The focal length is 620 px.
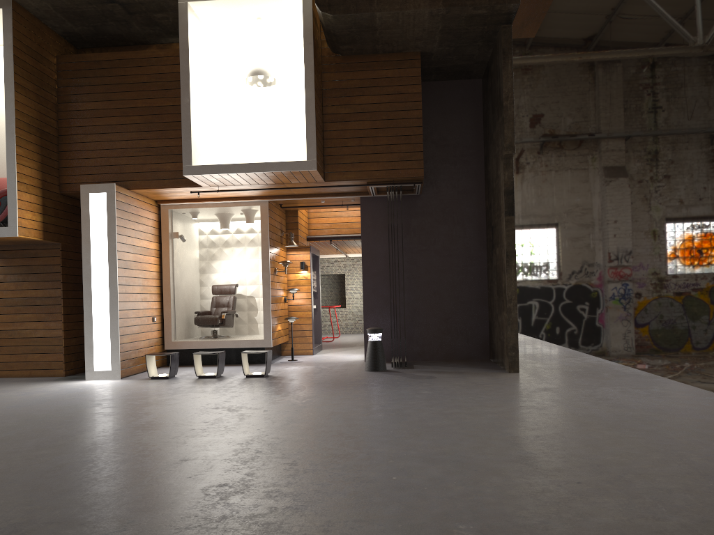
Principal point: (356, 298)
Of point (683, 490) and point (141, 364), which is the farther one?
point (141, 364)

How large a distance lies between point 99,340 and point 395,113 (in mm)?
5894

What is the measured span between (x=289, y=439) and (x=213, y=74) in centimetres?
740

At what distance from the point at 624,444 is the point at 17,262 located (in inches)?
381

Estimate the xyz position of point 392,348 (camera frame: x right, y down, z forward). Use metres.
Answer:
(0.62, 0.88, 10.74)

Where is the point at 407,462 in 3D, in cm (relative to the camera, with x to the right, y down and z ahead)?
(36, 116, 435)

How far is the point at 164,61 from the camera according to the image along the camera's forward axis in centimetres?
1013

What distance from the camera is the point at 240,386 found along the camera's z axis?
28.0 ft

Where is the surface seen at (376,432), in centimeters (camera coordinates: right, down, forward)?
(17, 116, 536)

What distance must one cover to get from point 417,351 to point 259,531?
27.1ft

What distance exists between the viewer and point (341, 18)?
8599 mm

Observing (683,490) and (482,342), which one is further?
(482,342)

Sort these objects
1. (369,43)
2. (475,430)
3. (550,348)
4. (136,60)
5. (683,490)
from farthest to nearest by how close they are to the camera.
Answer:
1. (550,348)
2. (136,60)
3. (369,43)
4. (475,430)
5. (683,490)

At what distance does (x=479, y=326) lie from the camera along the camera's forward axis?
36.6 ft

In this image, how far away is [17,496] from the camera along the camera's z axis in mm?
3815

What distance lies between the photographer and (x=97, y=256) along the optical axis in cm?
971

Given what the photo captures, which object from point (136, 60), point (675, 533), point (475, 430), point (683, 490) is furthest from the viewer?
point (136, 60)

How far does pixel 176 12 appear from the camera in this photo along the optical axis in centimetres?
970

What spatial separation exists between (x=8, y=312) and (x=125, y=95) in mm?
4125

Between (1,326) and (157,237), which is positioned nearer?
(1,326)

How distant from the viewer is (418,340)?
11.2m

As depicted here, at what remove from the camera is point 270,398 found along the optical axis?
24.1 ft

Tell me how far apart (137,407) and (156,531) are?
413 centimetres
